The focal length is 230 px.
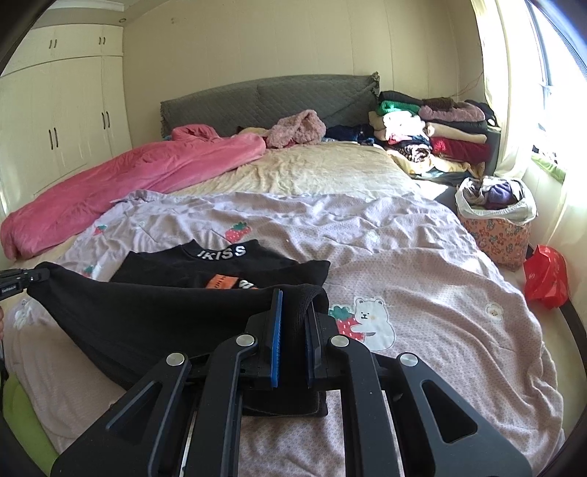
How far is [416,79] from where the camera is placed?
153.4 cm

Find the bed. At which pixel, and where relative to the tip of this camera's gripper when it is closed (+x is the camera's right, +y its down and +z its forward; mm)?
(459, 301), offset (242, 51, 123)

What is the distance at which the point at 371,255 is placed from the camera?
0.339 meters

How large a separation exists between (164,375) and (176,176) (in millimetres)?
987

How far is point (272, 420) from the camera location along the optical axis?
0.533 ft

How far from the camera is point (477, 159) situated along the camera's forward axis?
1.084 meters

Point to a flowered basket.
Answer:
[495,228]

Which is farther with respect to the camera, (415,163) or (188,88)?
(188,88)

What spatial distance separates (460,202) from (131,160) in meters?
1.935

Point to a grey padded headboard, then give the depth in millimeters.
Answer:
(268,99), 1707 millimeters

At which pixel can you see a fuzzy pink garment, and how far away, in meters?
[297, 128], 1.489 meters

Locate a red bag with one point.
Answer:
(547,275)

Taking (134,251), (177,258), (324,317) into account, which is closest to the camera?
(324,317)

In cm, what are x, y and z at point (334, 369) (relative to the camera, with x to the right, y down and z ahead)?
(1.4, 4.2, 6.5)

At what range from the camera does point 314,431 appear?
14.9 cm

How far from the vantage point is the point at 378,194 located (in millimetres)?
657

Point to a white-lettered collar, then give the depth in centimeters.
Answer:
(222, 252), 39.0 centimeters

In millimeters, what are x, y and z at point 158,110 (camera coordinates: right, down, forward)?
(-1539, -1511, 1950)

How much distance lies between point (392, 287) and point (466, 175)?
4.756 feet

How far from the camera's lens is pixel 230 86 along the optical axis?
69.19 inches

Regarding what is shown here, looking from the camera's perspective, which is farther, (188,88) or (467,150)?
(188,88)

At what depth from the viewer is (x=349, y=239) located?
1.372 ft

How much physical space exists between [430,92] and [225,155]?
6.916 ft
